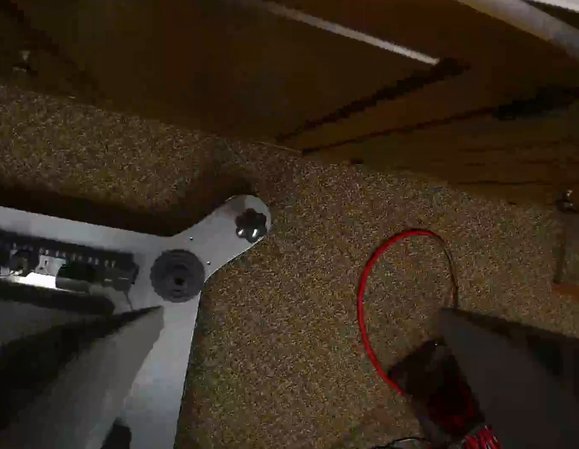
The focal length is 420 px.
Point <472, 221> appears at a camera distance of 41 inches.
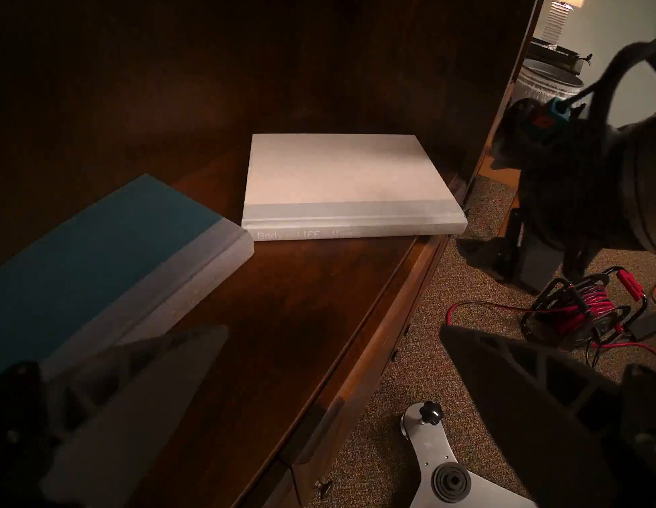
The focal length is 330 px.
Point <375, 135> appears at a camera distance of 18 inches.
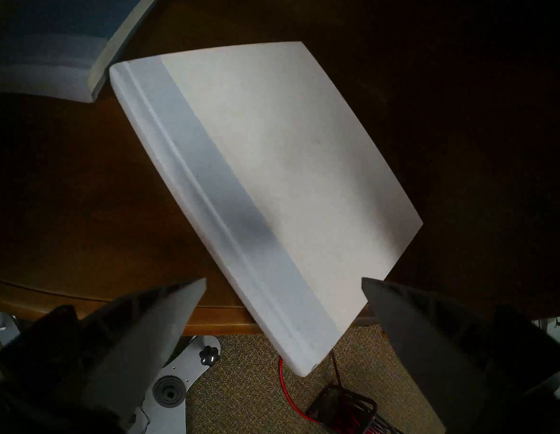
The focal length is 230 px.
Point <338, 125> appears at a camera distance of 8 inches.
